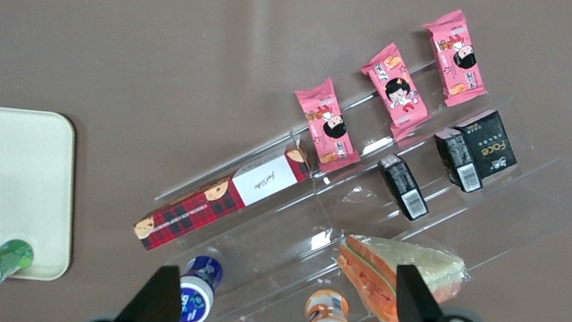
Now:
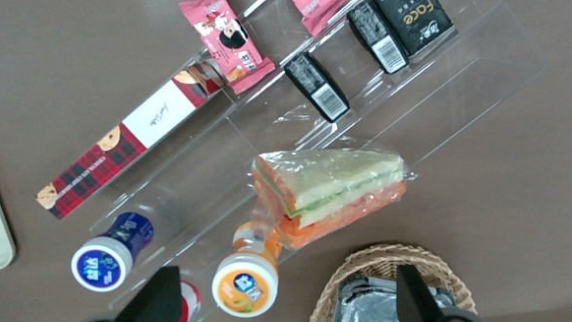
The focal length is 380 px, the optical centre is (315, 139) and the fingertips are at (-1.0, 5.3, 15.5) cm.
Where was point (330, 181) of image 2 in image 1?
[422, 274]
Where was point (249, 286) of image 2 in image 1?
out of view
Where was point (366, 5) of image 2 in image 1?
[460, 137]
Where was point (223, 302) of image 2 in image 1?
out of view
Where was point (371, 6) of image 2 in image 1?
[463, 138]
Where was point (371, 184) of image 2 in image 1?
[445, 281]
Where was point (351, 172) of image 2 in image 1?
[434, 269]
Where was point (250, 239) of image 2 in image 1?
[332, 307]
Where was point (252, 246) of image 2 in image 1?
[335, 313]
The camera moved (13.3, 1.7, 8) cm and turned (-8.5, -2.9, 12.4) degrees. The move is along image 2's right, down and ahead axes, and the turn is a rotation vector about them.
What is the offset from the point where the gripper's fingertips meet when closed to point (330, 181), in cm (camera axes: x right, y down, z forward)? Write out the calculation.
Match in image 1: (422, 274)
Lens distortion: small
With the camera's turn undone = (422, 274) rotated by (8.5, 2.9, -12.4) degrees = (459, 188)
Disparity in x = 459 - 330 = 129 px
Pixels from centre = 459 - 315 = 144 px
Depth = (focal length * move right - pixels from centre * move ahead) / disparity = (380 * 13.3 - 144 * 8) / 129 = (5054 - 1152) / 129 = 3902 / 129 = 30.2 cm
Right of the camera = (x - centre x) * depth / focal length = (330 - 315) * 30.2 / 380 = 1.2 cm
Down from the camera = (y - centre y) * depth / focal length = (181 - 139) * 30.2 / 380 = 3.3 cm
Offset = (right, down, depth) - fingertips = (1.2, 3.3, 30.2) - (-1.0, 5.3, 15.5) = (2.2, -2.0, 14.7) cm
Is that point where the fingertips would close? no
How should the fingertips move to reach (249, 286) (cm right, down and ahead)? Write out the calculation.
Match in image 1: out of view, so can't triangulate
Estimated depth ~ 31.6 cm
Right of the camera = (x - centre x) * depth / focal length = (249 - 315) * 31.6 / 380 = -5.5 cm
Down from the camera = (y - centre y) * depth / focal length = (286 - 139) * 31.6 / 380 = 12.2 cm
Offset = (right, down, depth) - fingertips = (-5.5, 12.2, 31.6) - (-1.0, 5.3, 15.5) = (-4.5, 6.9, 16.1) cm
Is that point where the fingertips would close? no
